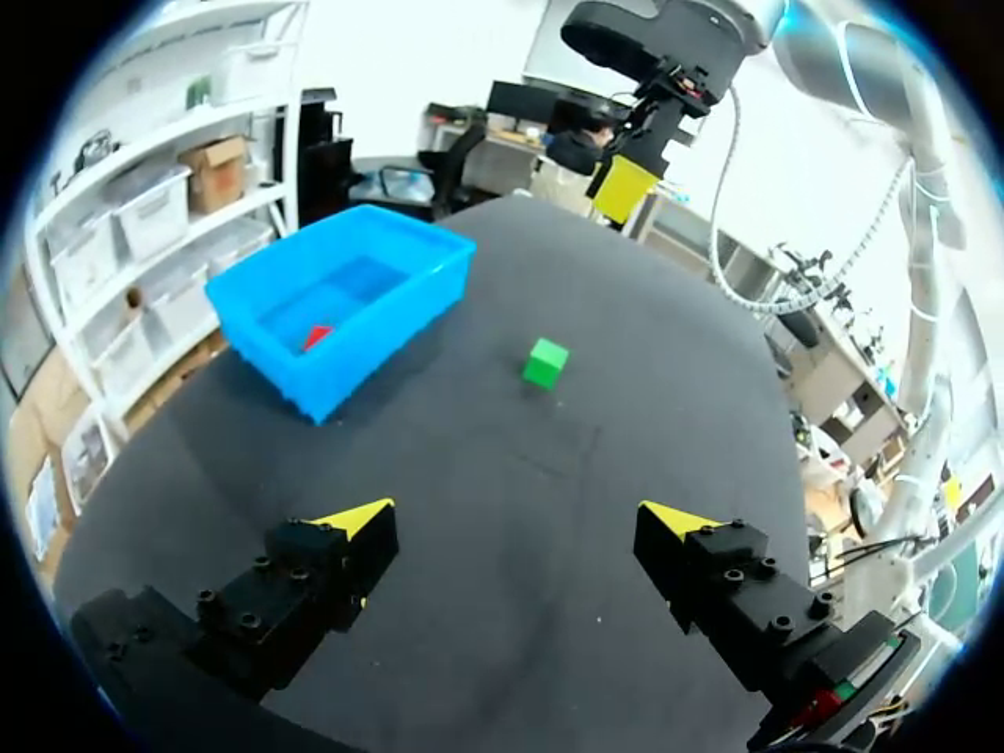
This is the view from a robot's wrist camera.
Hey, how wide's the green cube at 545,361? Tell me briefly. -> 3 centimetres, roughly.
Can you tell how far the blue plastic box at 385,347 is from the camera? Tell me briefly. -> 27 centimetres from the camera.
